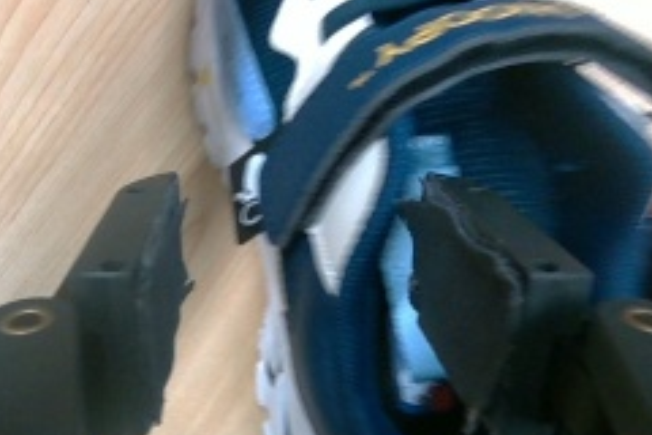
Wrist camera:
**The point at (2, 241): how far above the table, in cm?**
Its height is 0.0 centimeters.

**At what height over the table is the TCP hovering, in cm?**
I'd estimate 8.4 centimeters.

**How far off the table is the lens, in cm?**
The camera is at 19.0 centimeters.

